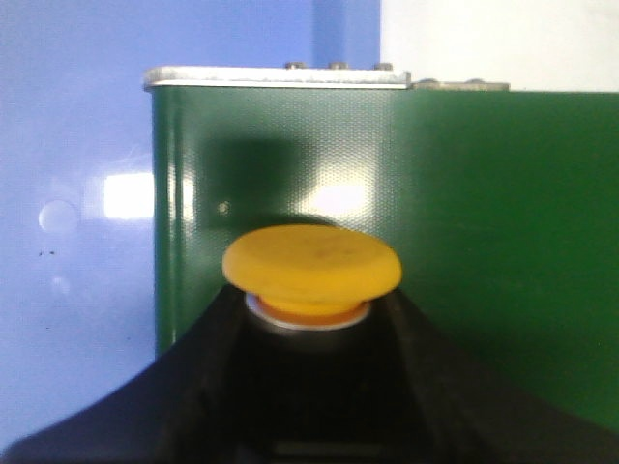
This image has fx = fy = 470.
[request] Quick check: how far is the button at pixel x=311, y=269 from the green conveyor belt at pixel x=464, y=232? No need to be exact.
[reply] ~0.07 metres
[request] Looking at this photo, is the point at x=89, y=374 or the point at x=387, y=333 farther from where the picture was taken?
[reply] the point at x=89, y=374
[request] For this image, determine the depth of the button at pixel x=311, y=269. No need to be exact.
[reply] ~0.11 metres
